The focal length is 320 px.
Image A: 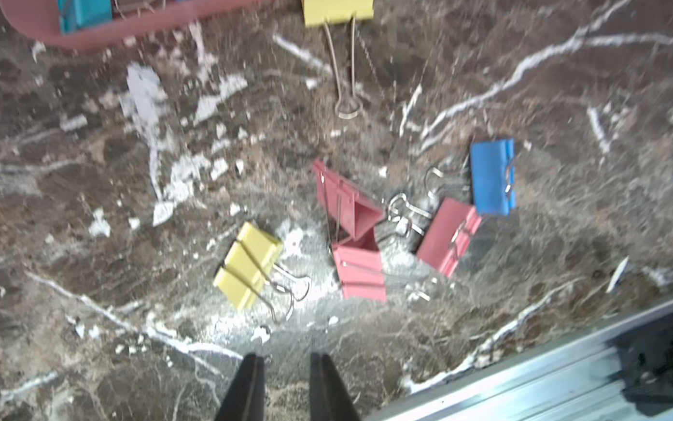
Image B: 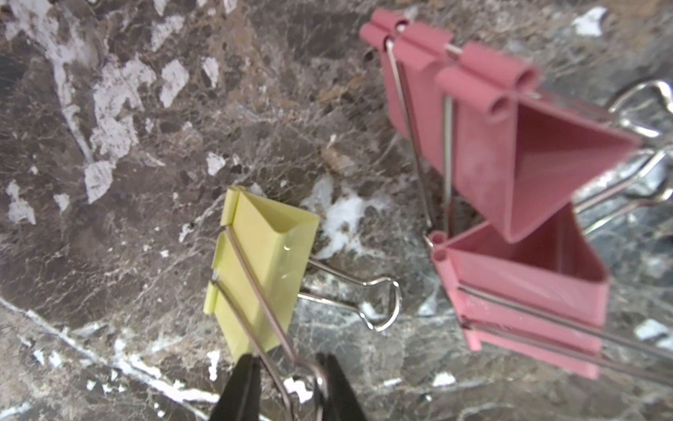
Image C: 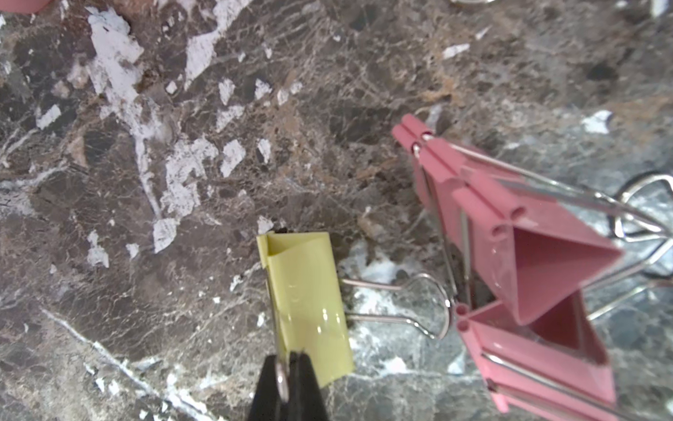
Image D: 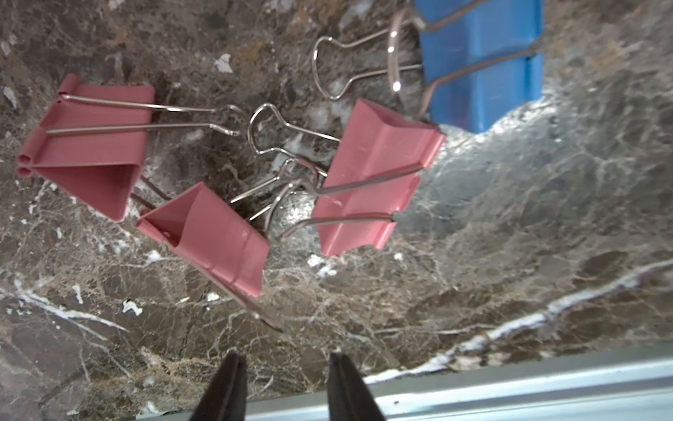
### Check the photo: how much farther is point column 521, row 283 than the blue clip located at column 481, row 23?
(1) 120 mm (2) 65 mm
(2) 65 mm

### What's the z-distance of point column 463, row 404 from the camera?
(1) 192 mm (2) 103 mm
(1) 192 mm

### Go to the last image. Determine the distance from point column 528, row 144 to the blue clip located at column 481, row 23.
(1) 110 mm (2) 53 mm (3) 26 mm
(2) 53 mm

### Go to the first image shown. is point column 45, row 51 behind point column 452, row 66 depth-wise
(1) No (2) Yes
(1) No

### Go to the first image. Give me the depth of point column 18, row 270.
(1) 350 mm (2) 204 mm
(2) 204 mm

